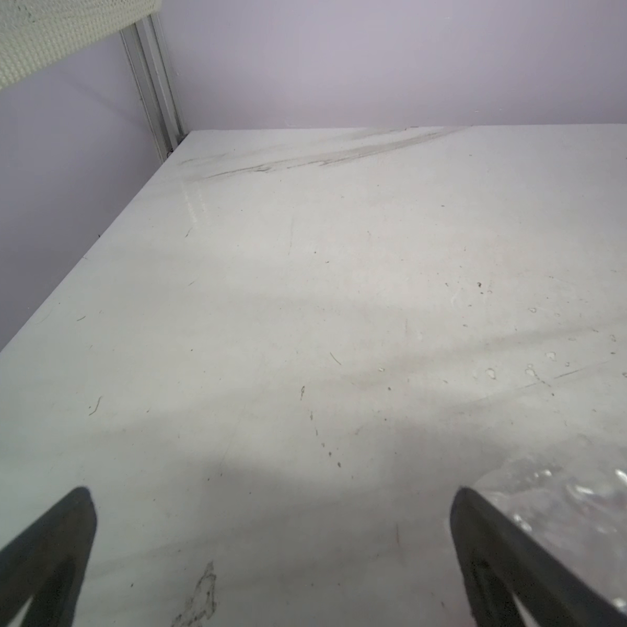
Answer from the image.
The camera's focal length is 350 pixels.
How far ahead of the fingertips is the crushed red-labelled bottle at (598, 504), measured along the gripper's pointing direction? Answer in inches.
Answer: Roughly 1.1 inches.
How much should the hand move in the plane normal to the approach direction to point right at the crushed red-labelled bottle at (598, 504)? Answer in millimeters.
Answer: 127 millimeters to the right, then 38 millimeters down.
